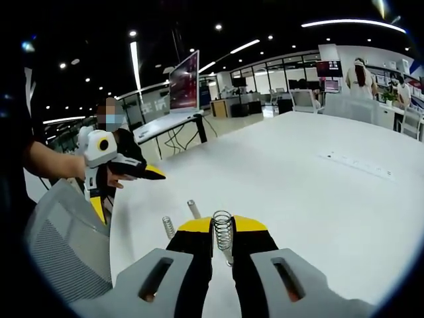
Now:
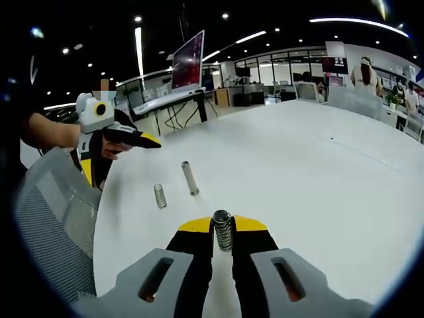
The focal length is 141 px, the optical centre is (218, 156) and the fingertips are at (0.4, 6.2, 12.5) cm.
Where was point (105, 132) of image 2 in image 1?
[110, 165]
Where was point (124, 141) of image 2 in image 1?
[129, 173]
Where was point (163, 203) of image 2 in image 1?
[171, 232]
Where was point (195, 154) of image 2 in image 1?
[197, 181]
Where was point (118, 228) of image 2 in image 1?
[132, 257]
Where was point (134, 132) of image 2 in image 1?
[138, 165]
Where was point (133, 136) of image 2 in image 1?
[138, 169]
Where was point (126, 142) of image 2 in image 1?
[131, 174]
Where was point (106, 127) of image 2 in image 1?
[110, 160]
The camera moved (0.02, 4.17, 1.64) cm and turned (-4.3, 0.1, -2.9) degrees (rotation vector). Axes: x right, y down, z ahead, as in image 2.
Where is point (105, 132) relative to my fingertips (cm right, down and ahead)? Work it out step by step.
Match in image 1: (110, 165)
Lens distortion: too large to triangulate
Estimated depth ~ 21.2 cm
Right of the camera ~ -22.5 cm
Down from the camera ~ -4.7 cm
From the fingertips = (right, down, depth) - fingertips = (-22.5, -4.7, 21.2) - (0.4, 6.2, 12.5) = (-22.9, -10.9, 8.7) cm
Between the fingers? no
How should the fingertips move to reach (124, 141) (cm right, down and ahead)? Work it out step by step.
Match in image 1: (129, 173)
Lens distortion: too large to triangulate
Estimated depth ~ 24.0 cm
Right of the camera ~ -19.0 cm
Down from the camera ~ -3.0 cm
From the fingertips = (right, down, depth) - fingertips = (-19.0, -3.0, 24.0) - (0.4, 6.2, 12.5) = (-19.4, -9.2, 11.5) cm
Between the fingers? no
